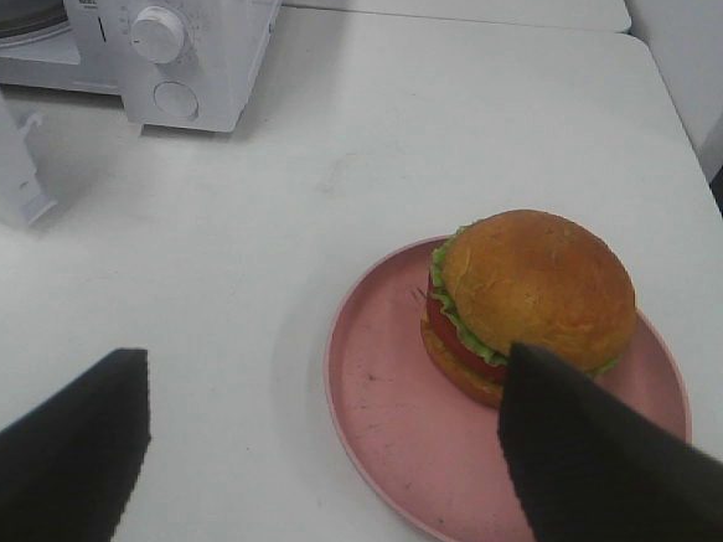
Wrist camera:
What translation of the gripper, in its own frame, lands the fingertips on the round pink plate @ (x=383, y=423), in centimetres?

3.9 to the right; 16.9 down; 20.5 forward

Would a 10 cm advance of the TCP along its approach vector fall short of the burger?

Yep

How much left-right adjustment before the fingers are lined up with the burger, in centimetres?

11.1 to the right

